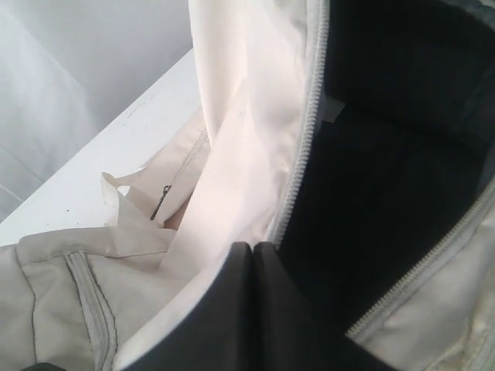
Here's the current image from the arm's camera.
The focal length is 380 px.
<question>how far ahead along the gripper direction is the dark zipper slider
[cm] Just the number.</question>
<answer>25.9</answer>
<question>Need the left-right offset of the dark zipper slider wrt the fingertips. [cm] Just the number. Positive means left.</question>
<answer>+8.3</answer>
